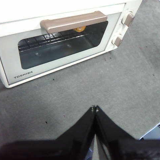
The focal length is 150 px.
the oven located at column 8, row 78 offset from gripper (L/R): 18.3 centimetres left.
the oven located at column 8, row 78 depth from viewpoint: 32.3 centimetres.
